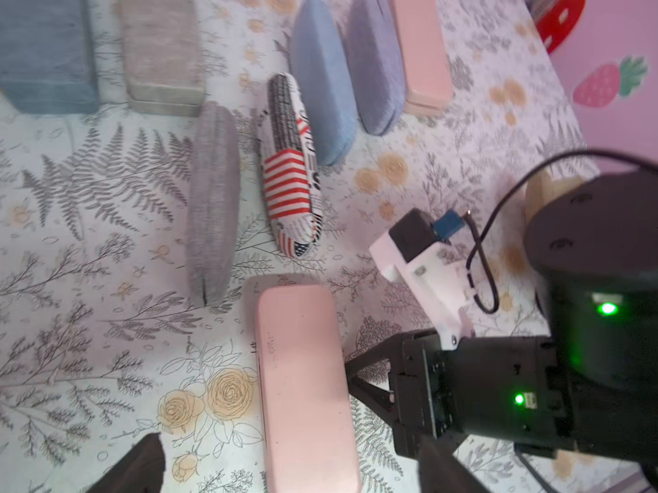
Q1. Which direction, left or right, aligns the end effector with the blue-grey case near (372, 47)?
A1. right

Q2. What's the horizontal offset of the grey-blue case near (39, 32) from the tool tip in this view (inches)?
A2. left: 8.2 in

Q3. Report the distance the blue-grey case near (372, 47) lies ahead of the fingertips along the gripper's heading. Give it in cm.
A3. 31.3 cm

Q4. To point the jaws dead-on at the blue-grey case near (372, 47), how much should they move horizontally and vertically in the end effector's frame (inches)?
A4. right: 3.0 in, then up: 5.8 in

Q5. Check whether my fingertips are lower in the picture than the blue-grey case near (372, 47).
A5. yes

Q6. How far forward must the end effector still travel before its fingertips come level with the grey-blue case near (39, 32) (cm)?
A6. 23.6 cm

